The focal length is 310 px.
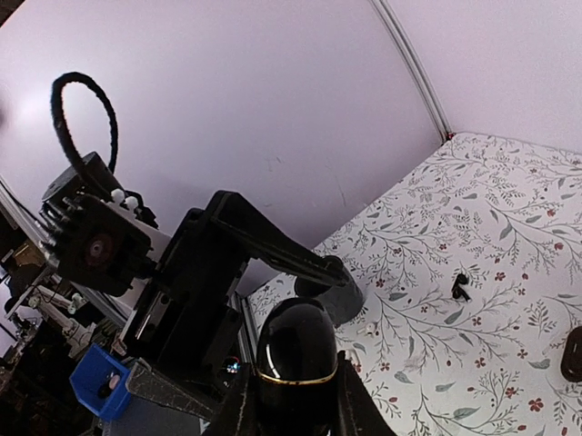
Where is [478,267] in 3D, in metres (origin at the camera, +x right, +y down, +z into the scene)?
(0.285, 0.078, 0.410)

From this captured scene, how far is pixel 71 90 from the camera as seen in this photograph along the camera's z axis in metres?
0.531

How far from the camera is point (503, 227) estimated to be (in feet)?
1.410

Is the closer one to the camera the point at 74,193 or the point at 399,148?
the point at 74,193

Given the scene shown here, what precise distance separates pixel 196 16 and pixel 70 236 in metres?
0.653

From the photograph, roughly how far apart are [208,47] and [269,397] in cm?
68.8

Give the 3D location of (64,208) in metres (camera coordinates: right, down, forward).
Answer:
(-0.092, -0.003, 0.102)

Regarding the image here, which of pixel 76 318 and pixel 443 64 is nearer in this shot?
pixel 443 64

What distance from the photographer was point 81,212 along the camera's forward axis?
9.9 centimetres

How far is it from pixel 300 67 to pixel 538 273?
0.624m

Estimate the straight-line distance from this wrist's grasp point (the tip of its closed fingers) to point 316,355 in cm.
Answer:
2.8

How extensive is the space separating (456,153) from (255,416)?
75.6 centimetres

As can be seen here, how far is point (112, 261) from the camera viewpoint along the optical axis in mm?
119

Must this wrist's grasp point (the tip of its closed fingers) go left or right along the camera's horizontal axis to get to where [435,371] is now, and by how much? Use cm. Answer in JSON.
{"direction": "right", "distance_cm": 18.1}

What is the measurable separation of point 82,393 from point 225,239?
0.803 m

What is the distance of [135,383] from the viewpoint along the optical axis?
133mm

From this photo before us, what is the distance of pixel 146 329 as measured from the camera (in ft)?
0.530

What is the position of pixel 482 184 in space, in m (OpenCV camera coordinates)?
(0.380, -0.063, 0.536)

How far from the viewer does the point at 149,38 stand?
1.797ft

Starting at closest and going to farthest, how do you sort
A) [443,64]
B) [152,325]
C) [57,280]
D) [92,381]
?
[152,325], [443,64], [92,381], [57,280]

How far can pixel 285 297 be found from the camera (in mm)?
641

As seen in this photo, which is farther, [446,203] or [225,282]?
[446,203]

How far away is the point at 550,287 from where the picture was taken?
0.992 feet

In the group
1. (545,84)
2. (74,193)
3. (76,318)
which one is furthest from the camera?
(76,318)

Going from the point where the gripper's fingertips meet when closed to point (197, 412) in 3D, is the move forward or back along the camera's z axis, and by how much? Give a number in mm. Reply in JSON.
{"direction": "forward", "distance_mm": 30}

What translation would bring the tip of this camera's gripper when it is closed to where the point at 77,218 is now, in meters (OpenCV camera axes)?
(-0.082, -0.052, 0.004)

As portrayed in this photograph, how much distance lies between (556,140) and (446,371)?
50.1 cm
